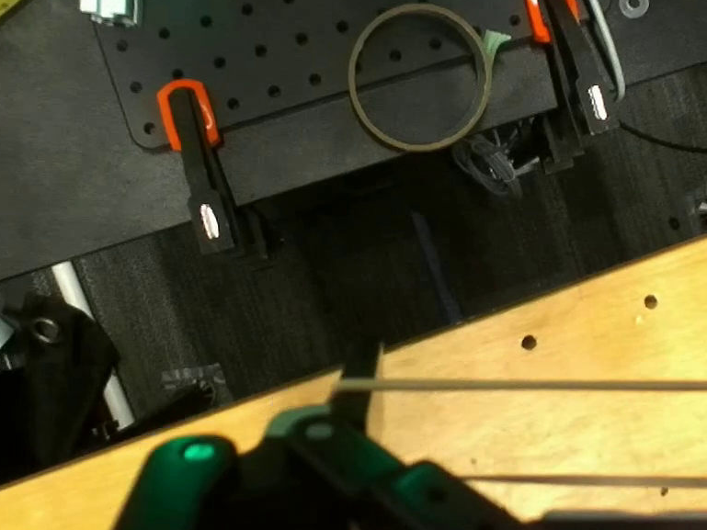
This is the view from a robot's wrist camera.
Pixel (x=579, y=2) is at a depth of 1.4 feet.
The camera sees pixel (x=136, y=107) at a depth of 1.5 feet.
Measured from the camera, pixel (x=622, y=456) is 1.4 feet away.
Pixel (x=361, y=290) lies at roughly 4.2 feet from the camera.
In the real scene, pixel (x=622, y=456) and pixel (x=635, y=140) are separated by 3.1 feet, point to point.
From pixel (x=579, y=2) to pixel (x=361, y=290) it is 2.9 feet.
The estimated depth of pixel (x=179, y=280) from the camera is 4.2 feet.
